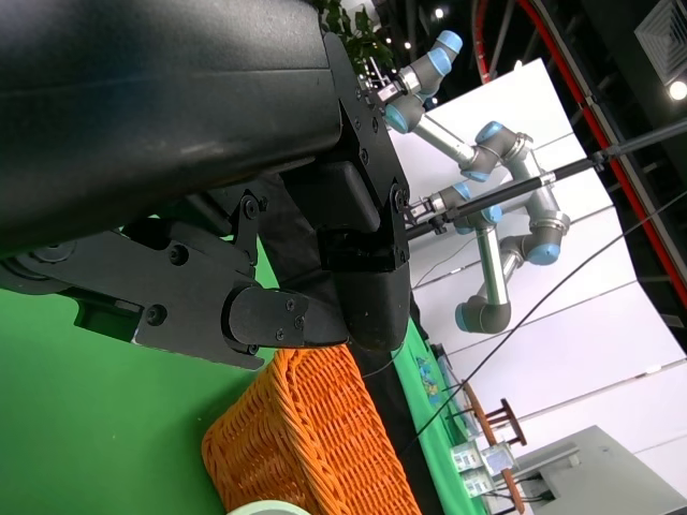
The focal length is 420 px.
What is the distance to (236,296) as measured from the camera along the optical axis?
10.5cm

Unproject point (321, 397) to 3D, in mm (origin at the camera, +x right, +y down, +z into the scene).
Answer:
(-28, 132, 399)

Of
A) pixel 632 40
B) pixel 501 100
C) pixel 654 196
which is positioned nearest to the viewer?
pixel 501 100

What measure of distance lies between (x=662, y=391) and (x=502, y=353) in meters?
0.730

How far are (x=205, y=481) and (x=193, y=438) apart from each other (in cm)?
2.8

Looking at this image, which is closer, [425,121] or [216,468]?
[216,468]

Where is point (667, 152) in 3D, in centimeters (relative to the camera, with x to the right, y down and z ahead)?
(244.2, -81.7, 319.7)

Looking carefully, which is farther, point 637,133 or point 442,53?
point 637,133

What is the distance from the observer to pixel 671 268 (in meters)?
3.586

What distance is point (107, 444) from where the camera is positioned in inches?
8.48

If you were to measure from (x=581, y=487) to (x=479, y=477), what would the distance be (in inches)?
22.42

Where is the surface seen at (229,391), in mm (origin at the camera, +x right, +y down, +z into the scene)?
(-99, 108, 342)

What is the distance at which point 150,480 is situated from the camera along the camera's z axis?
0.230 metres

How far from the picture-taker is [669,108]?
290.3cm

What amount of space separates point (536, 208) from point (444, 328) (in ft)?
2.306

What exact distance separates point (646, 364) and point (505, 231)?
3.013 feet

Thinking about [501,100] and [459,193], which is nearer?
[459,193]

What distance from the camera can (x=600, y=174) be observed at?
157.17 inches

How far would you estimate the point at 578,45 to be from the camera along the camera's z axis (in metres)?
3.672

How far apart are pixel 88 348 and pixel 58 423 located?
46mm

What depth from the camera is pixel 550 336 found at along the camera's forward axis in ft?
6.382

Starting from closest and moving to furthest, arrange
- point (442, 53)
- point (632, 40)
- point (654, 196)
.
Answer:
point (442, 53) < point (632, 40) < point (654, 196)

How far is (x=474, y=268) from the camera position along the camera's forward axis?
76.85 inches
